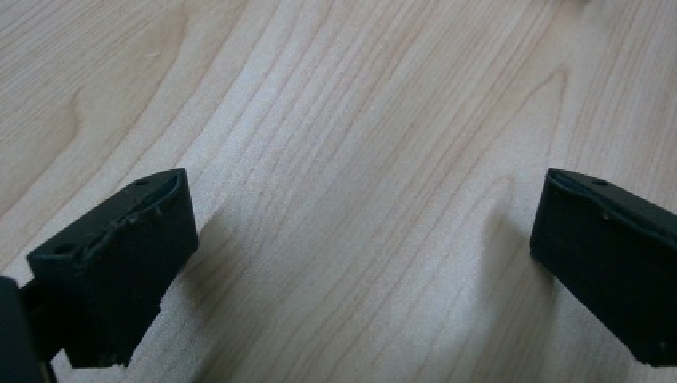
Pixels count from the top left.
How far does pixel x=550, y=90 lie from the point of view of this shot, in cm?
Roughly 11.7 cm.
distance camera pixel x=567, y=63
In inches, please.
4.8 in.
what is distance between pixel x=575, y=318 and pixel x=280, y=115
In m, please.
The distance is about 0.101 m.
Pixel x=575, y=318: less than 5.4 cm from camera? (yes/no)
No
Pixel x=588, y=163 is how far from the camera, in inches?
4.2 in from the camera.
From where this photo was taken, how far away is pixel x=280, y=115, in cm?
Its depth is about 11.2 cm.
